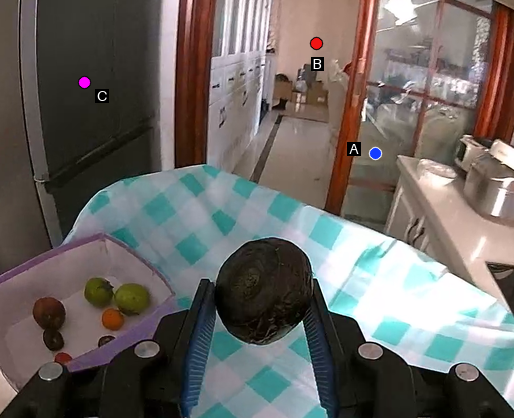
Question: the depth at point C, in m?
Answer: 0.8

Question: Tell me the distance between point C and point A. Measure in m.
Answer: 1.3

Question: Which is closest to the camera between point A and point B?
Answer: point A

